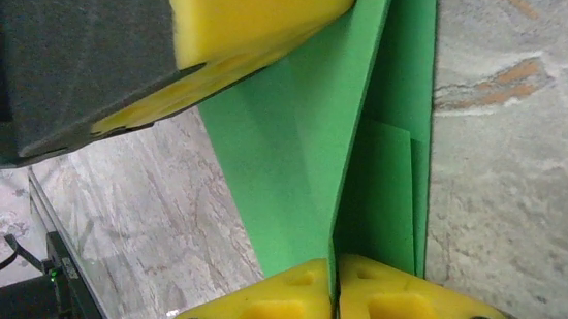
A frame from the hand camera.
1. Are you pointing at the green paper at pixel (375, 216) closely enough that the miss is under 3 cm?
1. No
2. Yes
2
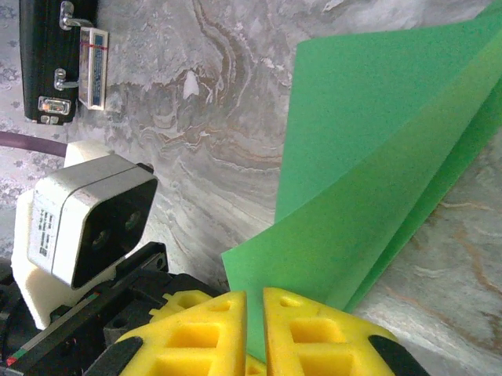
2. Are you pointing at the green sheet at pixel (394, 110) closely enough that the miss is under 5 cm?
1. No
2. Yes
1
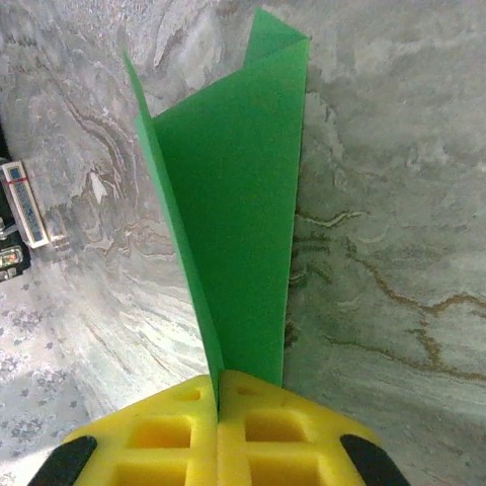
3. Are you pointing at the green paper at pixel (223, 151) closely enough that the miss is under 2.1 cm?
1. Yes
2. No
2
